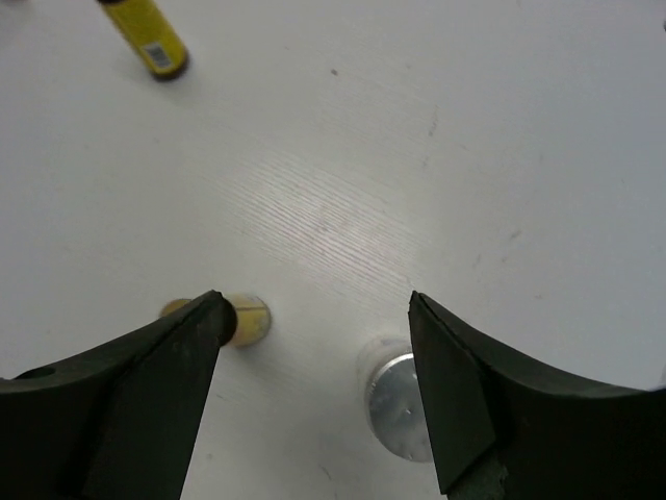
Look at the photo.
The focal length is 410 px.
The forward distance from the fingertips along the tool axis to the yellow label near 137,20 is 10.8 inches.
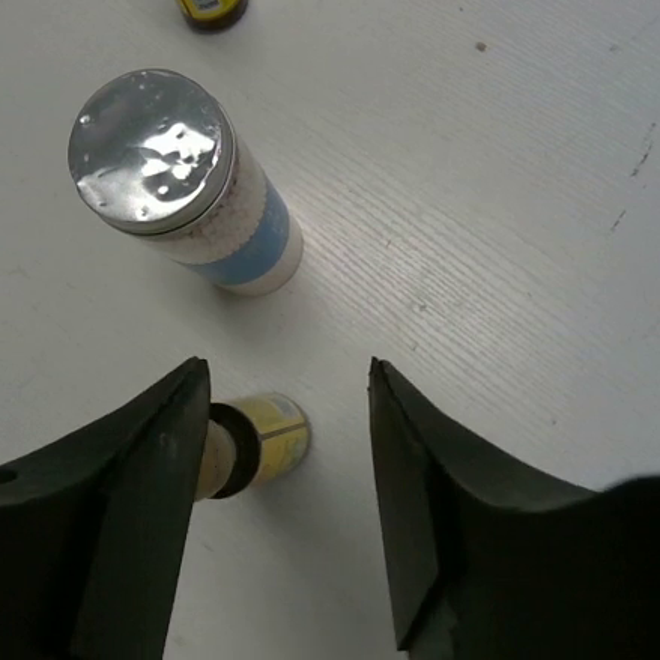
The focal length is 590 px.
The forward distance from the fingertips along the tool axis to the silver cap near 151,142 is 3.5 inches.
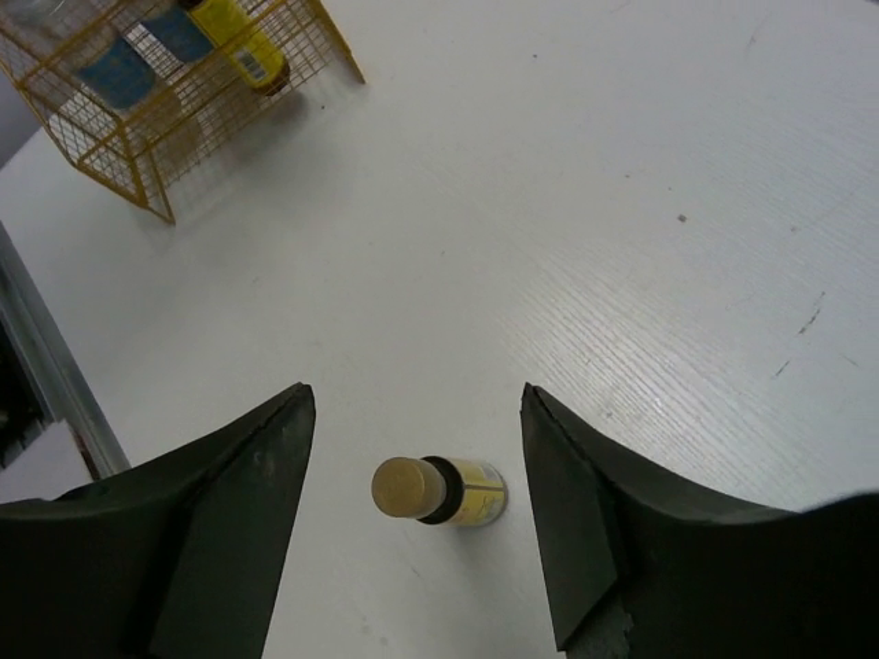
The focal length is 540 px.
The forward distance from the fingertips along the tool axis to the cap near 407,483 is 1.0 inches.
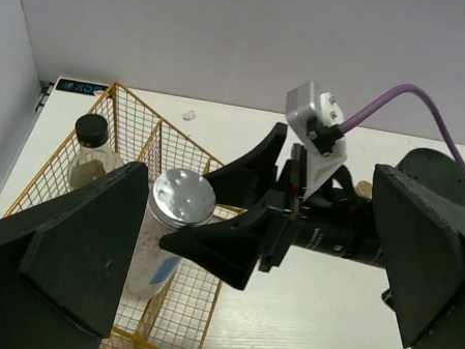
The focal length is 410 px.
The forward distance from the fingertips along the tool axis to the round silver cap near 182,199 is 3.4 inches.
